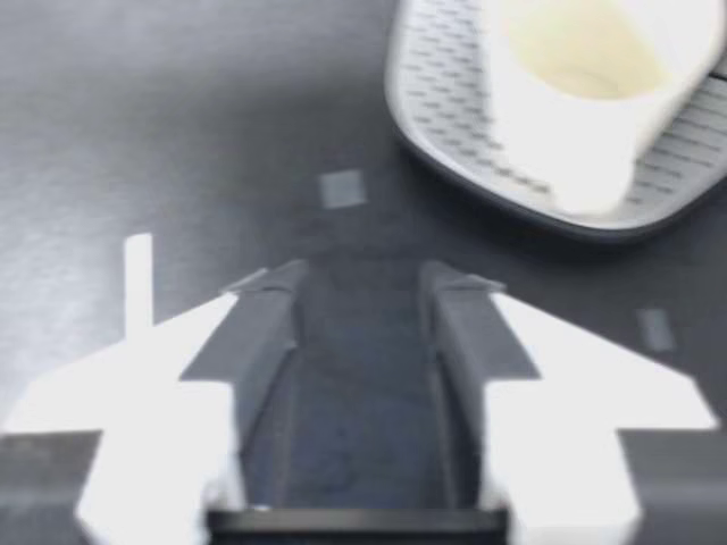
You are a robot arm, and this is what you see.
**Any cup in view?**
yes

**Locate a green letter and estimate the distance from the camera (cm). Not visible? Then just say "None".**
None

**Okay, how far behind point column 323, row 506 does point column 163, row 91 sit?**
7.2 cm

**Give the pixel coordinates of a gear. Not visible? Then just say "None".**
None

